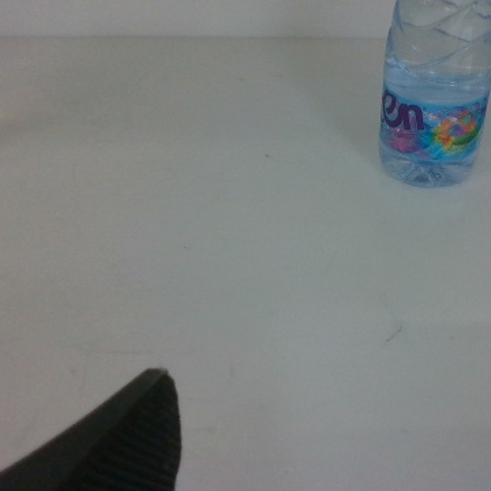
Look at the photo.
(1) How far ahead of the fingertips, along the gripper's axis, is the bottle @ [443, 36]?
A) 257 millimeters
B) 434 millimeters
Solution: A)
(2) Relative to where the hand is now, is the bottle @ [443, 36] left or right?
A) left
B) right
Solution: B)
